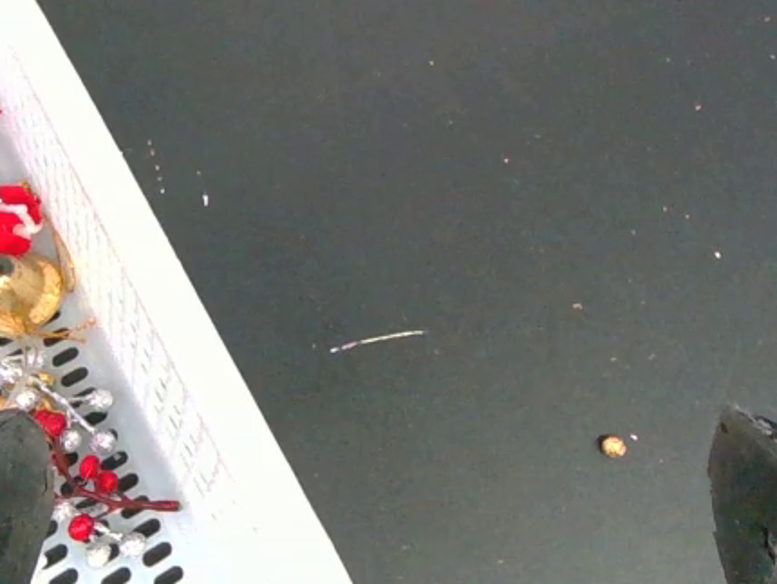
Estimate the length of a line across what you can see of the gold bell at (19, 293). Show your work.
True size ≈ 3.4 cm
Edges: (19, 257), (19, 339)
Apparent size = 339 − 257 = 82 px
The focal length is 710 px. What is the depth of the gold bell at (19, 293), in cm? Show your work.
Distance from the camera = focal length × true size / apparent size = 710 × 3.4 / 82 = 29.4 cm
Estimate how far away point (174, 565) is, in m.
0.257
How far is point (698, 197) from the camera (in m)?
0.349
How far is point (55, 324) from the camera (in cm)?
29.0
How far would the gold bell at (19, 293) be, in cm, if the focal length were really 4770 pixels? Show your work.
Distance from the camera = focal length × true size / apparent size = 4770 × 3.4 / 82 = 197.8 cm
